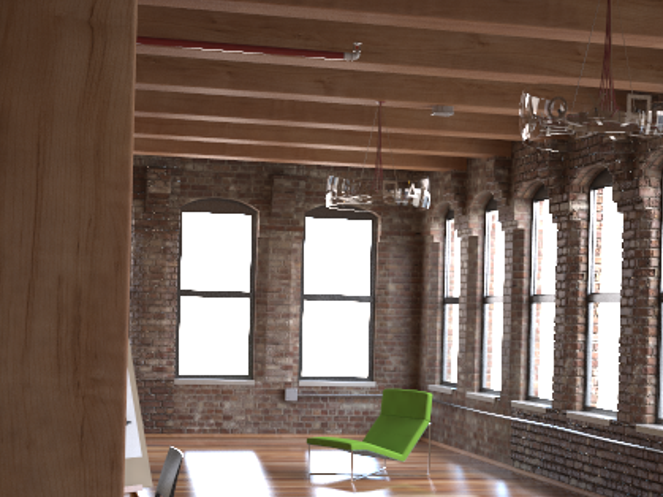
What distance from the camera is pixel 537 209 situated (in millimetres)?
13861

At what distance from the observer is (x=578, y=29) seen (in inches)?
312

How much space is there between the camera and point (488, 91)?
10888 millimetres

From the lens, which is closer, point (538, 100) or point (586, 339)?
point (538, 100)

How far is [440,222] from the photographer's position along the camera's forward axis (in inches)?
661

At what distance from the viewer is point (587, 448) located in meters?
11.9

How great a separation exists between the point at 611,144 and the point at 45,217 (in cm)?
444

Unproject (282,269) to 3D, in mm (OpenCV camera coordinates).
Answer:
(-582, 261, 16894)

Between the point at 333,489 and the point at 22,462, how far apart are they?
9092 mm

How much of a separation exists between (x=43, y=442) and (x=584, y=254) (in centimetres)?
995

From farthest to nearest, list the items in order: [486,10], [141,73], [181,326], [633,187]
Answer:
[181,326] → [633,187] → [141,73] → [486,10]

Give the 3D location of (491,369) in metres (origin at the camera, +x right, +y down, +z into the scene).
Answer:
(1.72, 1.30, 14.96)

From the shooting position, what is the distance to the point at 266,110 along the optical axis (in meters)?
12.0

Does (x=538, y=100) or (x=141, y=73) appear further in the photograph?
(x=141, y=73)

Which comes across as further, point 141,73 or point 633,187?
point 633,187

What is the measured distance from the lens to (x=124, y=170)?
2976 mm

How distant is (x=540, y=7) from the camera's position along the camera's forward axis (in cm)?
789

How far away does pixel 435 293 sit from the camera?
1677 centimetres

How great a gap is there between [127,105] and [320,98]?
7822 mm

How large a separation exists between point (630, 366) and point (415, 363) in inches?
248

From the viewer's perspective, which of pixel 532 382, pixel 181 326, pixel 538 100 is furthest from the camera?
pixel 181 326

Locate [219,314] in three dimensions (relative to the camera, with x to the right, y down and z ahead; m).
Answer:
(-1.34, 0.79, 16.88)

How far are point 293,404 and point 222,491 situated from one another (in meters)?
5.30
